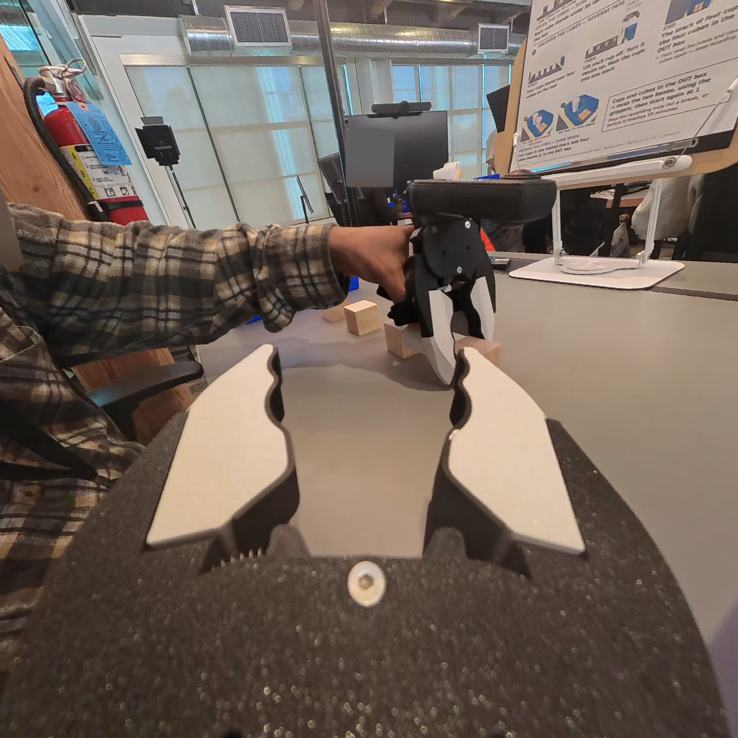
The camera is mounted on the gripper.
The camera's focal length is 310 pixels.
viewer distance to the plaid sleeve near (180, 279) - 33 centimetres
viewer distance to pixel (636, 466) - 20 centimetres
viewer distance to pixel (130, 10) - 328 centimetres
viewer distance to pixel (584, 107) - 46 centimetres
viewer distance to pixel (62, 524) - 22 centimetres
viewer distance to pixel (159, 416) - 88 centimetres
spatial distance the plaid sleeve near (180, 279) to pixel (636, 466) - 43 centimetres
